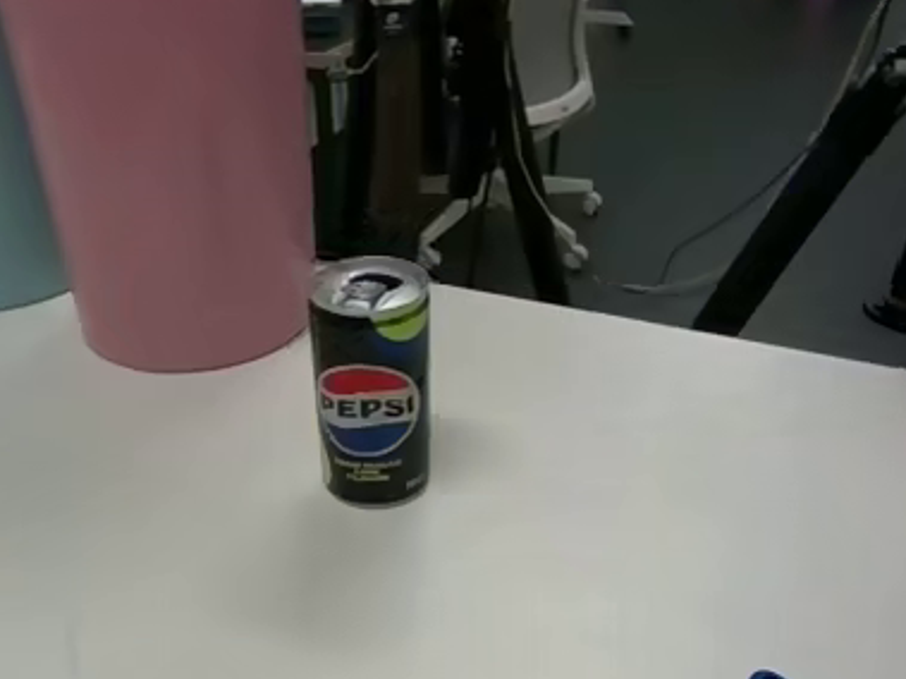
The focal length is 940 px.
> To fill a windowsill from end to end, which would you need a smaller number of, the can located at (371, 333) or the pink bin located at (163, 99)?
the pink bin
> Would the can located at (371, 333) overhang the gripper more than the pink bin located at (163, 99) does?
no
